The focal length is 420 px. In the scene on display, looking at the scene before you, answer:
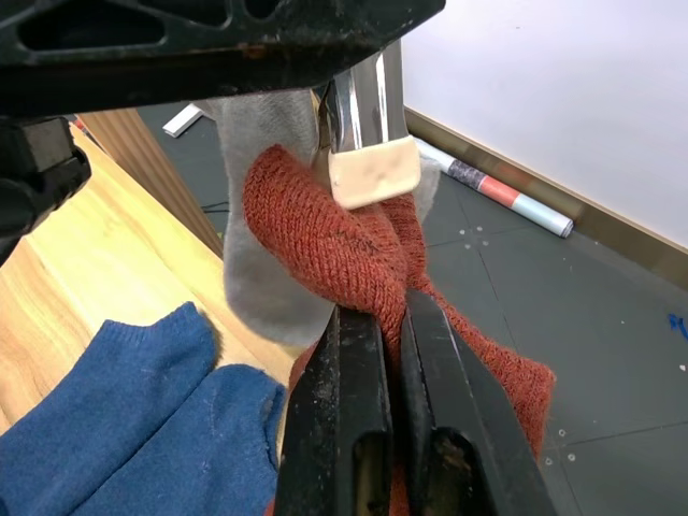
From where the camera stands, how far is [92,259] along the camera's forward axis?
0.344 meters

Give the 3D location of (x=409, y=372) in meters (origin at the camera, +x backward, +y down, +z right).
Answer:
(-0.070, 0.019, 0.010)

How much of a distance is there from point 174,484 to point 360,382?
0.223 meters

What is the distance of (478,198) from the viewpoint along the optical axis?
1.144 meters

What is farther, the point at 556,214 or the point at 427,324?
the point at 556,214

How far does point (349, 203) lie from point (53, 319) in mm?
319

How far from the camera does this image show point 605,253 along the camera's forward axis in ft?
3.421

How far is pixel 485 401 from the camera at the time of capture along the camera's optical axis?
6.3 cm

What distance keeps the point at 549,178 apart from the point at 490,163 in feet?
0.481

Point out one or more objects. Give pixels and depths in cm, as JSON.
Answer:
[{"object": "rust-red sock", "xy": [324, 216], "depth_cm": 9.0}]

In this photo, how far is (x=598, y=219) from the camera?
978mm

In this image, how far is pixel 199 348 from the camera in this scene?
27.7cm

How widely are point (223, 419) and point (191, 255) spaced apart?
5.35 inches

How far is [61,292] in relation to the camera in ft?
1.086

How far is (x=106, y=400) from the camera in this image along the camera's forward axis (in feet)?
0.883

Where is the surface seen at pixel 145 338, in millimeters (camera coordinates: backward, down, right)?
(-286, 56, -136)

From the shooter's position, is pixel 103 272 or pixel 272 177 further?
pixel 103 272

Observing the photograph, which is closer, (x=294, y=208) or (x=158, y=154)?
(x=294, y=208)
